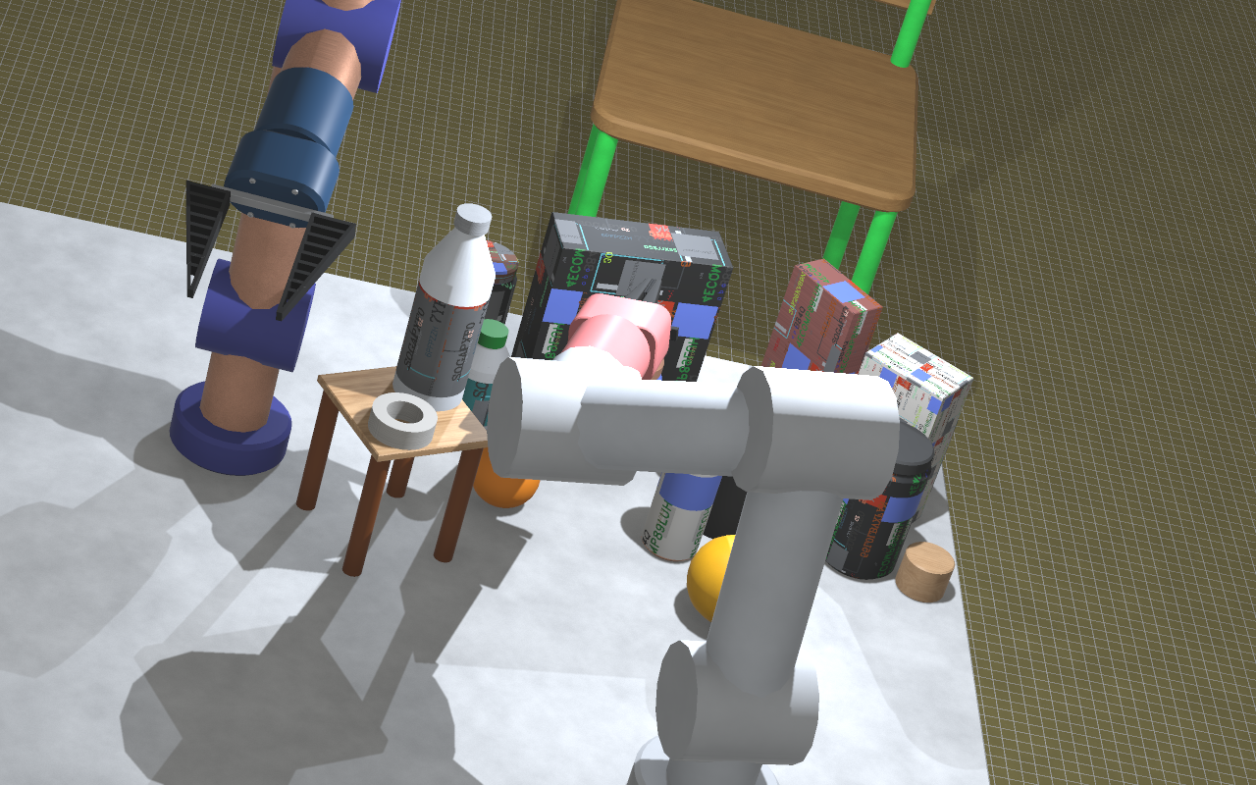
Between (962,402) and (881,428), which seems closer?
(881,428)

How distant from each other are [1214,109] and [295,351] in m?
3.262

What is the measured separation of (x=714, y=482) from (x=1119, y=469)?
1834 millimetres

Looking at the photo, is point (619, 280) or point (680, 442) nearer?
point (680, 442)

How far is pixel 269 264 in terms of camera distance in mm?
2592

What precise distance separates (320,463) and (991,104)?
2.884 meters

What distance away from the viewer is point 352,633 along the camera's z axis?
2.552 m

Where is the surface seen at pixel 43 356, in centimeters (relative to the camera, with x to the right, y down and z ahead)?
(-53.5, -3.3, 276.7)

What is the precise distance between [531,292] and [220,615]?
0.488 meters

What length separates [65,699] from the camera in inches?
94.20

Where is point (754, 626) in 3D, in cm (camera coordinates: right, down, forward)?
(9.8, 18.1, 234.4)

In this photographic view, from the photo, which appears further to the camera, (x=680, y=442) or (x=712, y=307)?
(x=712, y=307)

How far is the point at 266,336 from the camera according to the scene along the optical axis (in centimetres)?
261.9

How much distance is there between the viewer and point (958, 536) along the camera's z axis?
4.175 metres

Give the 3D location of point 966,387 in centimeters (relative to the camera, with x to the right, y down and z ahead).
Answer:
(31.5, -0.5, 282.1)

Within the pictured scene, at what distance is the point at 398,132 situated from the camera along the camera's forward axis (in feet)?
15.434

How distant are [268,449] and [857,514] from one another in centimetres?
53.8

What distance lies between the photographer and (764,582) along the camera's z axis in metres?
2.327

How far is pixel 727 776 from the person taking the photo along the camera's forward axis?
2.411m

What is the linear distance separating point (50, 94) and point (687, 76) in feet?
3.432

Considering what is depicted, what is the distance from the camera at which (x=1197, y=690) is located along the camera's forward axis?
4.017 m
